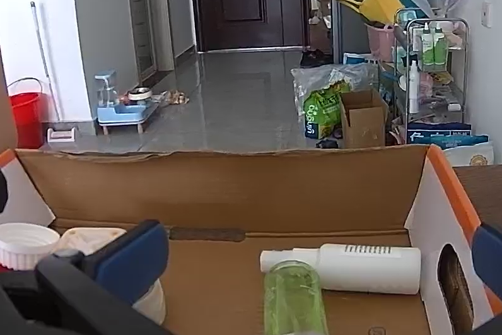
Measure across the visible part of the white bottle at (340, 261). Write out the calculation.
True span: about 2.8 cm
Opposite edges: (339, 291), (341, 244)
Span in pixels = sqrt((341 - 339)^2 + (291 - 244)^2) = 47 px
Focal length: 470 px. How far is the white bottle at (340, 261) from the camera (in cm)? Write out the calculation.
Depth = focal length * true span / span in pixels = 470 * 2.8 / 47 = 28.0 cm
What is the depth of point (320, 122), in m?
2.383
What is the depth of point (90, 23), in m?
2.562
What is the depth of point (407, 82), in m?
1.881
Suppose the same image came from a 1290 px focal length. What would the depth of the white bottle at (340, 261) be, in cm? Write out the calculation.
Depth = focal length * true span / span in pixels = 1290 * 2.8 / 47 = 76.9 cm
